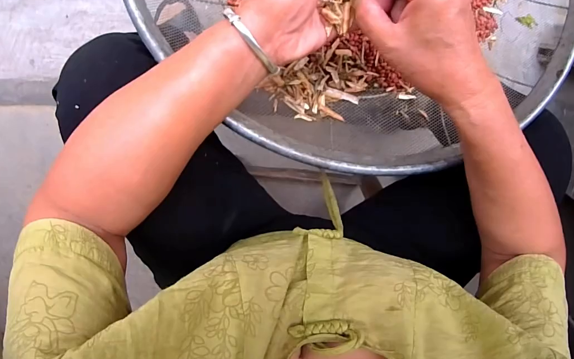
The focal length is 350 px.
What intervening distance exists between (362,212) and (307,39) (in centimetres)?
31.2

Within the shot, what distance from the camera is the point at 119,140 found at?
21.1cm

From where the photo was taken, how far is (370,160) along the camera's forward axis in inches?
13.10

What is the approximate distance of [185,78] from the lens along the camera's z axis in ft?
0.703

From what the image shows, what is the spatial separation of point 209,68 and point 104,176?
10.4cm

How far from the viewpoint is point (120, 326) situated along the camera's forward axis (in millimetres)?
154

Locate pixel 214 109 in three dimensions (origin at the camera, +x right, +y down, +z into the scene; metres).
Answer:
(-0.051, -0.049, 0.236)

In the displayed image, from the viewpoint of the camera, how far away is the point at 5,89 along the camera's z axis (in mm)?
662

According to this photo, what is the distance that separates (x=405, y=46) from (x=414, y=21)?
0.062 ft

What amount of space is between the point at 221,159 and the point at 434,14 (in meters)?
0.257

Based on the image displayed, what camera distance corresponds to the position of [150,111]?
212mm

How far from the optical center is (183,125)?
0.224m

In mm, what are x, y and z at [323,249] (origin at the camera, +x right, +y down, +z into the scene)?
(29, 56, 272)

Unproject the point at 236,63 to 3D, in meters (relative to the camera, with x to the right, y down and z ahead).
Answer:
(-0.034, -0.078, 0.223)

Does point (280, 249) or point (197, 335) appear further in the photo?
point (280, 249)

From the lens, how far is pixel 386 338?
0.694 feet

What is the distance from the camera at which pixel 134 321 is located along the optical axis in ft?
0.526

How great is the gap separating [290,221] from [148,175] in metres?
0.275

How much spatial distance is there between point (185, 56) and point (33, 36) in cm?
68.7
